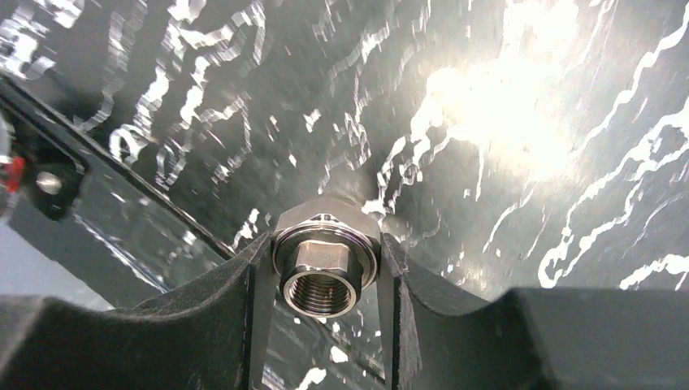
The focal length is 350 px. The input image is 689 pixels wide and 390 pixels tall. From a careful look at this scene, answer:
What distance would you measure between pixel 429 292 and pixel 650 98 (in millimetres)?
238

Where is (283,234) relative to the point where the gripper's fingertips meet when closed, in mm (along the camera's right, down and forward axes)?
(-14, -5, -25)

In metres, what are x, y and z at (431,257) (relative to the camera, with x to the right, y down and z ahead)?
(0.066, 0.045, 0.266)

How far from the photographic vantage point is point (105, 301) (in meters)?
0.342

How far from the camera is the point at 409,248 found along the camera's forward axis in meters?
0.269

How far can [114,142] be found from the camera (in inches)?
12.18

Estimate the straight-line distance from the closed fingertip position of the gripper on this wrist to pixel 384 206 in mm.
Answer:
125

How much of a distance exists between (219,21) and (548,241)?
294 mm

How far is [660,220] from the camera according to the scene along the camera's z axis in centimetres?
23.0

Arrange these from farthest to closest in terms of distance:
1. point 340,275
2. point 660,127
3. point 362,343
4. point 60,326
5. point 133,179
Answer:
point 133,179 > point 362,343 > point 660,127 > point 340,275 > point 60,326

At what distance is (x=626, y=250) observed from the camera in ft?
0.778

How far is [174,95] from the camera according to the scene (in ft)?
0.949

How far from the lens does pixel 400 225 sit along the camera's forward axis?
10.52 inches

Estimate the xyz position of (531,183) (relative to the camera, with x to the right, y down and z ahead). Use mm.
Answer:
(129, -11, 243)

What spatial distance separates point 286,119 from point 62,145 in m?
0.220

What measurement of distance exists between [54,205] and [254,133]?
0.221 metres

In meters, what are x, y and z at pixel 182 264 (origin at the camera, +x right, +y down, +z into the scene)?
(-0.148, 0.060, 0.318)

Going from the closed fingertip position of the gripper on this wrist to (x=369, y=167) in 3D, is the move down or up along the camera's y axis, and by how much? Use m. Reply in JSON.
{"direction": "up", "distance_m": 0.041}

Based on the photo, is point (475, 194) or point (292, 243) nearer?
point (292, 243)

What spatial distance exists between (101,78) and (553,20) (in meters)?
0.353

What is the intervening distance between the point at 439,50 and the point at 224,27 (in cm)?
16.4

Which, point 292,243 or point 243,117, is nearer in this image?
point 292,243

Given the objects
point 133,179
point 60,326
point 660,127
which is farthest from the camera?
point 133,179

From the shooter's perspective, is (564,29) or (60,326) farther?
(564,29)

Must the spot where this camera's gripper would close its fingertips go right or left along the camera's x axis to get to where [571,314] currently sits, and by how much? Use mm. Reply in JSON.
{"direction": "right", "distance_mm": 29}

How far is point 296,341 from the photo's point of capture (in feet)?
1.004

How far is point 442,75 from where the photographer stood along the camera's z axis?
244 millimetres
